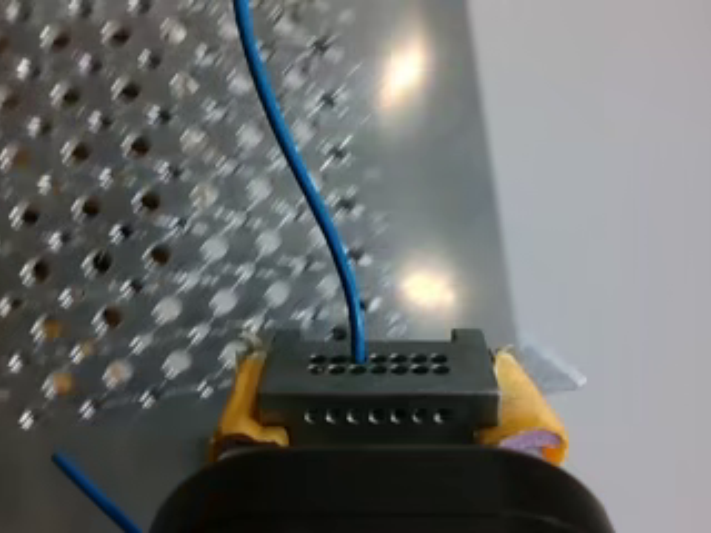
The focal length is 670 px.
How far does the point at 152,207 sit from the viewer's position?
9.48 inches

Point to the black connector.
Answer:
(338,389)

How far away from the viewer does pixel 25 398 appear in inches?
9.10

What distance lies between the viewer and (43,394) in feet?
0.762

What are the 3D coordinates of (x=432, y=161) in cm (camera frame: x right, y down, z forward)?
(3.0, -4.1, 26.2)

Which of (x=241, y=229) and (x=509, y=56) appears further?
(x=509, y=56)

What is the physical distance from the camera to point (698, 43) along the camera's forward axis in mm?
297

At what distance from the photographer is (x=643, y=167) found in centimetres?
29.4

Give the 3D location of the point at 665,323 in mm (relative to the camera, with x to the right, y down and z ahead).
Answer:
(140, 26, 300)

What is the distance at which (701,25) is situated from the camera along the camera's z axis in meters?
0.298

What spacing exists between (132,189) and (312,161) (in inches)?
2.57

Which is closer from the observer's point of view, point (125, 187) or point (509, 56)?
point (125, 187)

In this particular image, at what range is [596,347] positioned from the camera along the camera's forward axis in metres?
0.293

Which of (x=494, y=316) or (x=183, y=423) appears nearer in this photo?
(x=183, y=423)

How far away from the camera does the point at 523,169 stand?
28.1 cm

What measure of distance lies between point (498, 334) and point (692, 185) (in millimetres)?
118

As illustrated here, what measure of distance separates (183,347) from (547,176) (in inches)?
6.47

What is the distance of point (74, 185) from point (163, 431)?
0.092 meters

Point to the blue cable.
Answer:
(307, 189)
